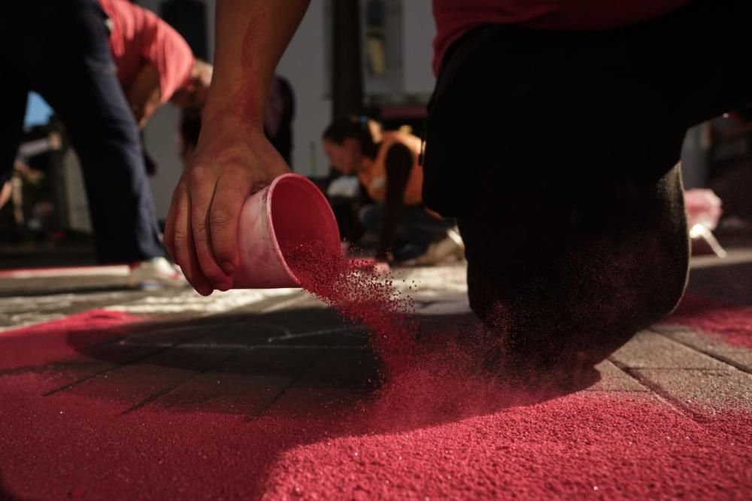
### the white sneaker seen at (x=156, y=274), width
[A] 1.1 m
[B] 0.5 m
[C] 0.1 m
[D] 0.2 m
C

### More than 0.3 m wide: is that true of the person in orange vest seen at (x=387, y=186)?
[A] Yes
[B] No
A

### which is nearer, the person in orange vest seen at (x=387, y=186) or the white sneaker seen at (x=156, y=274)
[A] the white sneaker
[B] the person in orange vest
A

